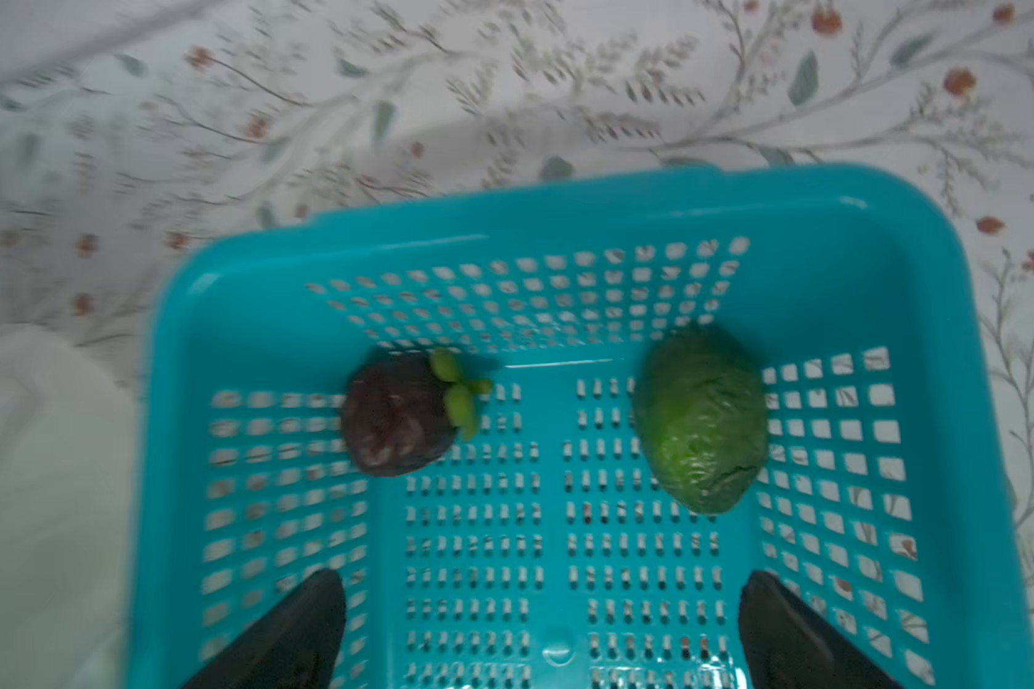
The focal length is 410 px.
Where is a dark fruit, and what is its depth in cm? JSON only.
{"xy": [398, 415], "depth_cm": 19.5}
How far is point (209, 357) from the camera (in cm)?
16.3
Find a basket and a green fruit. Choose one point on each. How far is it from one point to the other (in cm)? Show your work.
Basket: at (533, 205), depth ≈ 12.9 cm
Green fruit: at (701, 423), depth ≈ 16.9 cm
Difference across the image ≈ 9.7 cm
Depth difference = 16.9 - 12.9 = 4.0 cm
Distance = sqrt(difference across the image^2 + depth difference^2) = sqrt(9.7^2 + 4.0^2) = 10.5 cm
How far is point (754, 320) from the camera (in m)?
0.178
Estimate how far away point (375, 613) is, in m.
0.230
